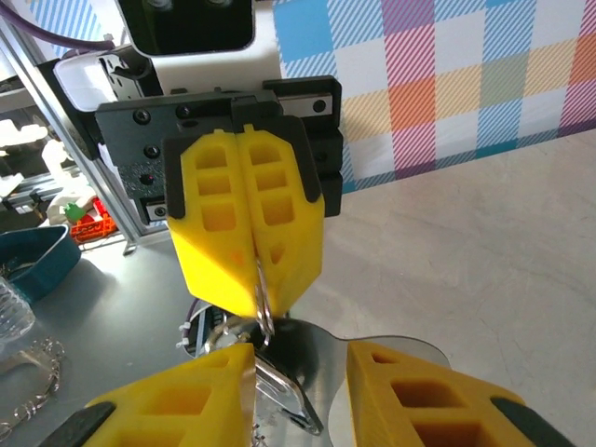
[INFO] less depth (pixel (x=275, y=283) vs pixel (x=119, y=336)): pixel (x=275, y=283)
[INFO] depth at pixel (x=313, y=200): 12 centimetres
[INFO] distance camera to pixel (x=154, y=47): 13 centimetres
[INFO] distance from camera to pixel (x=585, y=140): 68 centimetres
